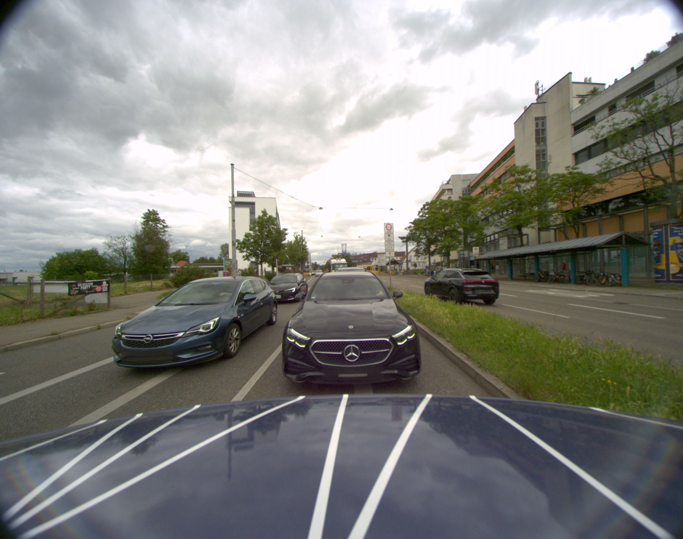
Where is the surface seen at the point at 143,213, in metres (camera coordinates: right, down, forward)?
(-40.21, -11.36, 51.00)

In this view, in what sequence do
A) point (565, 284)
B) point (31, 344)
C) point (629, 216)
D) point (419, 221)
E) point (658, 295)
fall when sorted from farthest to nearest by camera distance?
point (419, 221) → point (629, 216) → point (565, 284) → point (658, 295) → point (31, 344)

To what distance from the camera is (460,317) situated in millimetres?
6028

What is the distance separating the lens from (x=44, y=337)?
6689mm

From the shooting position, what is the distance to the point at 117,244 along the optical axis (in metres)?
45.2

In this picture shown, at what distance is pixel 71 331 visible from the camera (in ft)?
24.1

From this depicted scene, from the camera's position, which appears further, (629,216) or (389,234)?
(629,216)

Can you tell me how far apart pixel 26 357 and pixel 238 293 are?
15.7 ft

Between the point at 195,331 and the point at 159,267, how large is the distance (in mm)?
55031

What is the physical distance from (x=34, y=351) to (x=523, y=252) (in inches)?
1183

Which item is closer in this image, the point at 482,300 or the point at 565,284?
the point at 482,300

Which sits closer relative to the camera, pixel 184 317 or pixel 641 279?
pixel 184 317

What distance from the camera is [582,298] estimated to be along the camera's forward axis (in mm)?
13473

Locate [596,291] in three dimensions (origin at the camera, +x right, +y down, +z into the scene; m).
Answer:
(16.51, 1.40, 15.65)

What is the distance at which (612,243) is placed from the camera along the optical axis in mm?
18020

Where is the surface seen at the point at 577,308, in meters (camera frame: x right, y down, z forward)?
(9.94, 1.65, 10.20)

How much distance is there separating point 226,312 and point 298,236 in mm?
52407

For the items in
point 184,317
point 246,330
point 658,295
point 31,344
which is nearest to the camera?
point 184,317

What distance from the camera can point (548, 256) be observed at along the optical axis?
2676cm

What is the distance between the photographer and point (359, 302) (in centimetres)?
525

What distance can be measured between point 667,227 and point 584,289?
5.34 meters

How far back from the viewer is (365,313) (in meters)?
3.93

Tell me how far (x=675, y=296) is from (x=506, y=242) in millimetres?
24948
